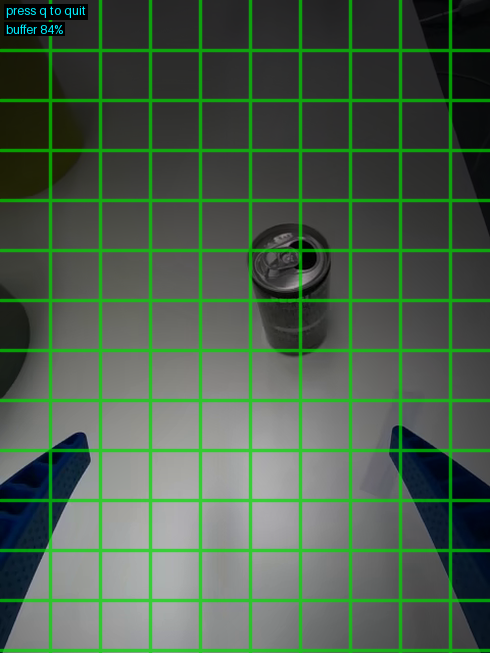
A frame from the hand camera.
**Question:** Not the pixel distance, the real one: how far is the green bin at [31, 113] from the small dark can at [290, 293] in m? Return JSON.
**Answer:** {"answer_m": 0.368}

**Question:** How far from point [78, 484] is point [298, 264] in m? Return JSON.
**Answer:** {"answer_m": 0.240}

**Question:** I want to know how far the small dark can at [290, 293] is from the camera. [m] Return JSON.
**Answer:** {"answer_m": 0.244}

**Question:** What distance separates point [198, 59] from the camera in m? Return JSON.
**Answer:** {"answer_m": 0.545}

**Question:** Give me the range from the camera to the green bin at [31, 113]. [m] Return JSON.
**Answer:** {"answer_m": 0.417}

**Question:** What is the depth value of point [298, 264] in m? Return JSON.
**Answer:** {"answer_m": 0.249}

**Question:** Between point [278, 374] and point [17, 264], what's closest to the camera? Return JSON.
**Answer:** {"answer": "point [278, 374]"}

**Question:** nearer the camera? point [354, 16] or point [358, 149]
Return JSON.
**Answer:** {"answer": "point [358, 149]"}

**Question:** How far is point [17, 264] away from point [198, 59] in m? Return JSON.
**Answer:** {"answer_m": 0.369}

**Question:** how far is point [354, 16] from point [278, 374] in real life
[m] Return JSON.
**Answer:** {"answer_m": 0.512}

